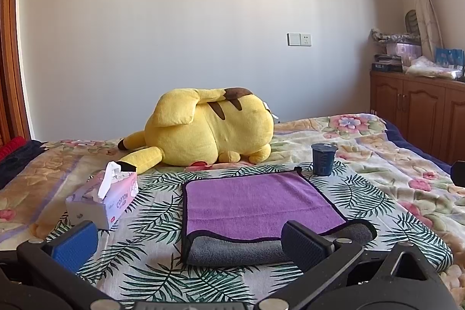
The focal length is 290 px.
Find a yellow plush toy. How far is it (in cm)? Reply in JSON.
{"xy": [192, 125], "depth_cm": 78.1}
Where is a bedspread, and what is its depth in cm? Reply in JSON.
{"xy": [28, 209], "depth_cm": 55.7}
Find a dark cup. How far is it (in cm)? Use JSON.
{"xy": [323, 153], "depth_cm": 61.3}
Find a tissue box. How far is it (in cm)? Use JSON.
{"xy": [83, 209], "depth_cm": 47.1}
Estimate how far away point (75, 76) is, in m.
1.72
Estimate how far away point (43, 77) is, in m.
1.72
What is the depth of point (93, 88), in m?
1.76
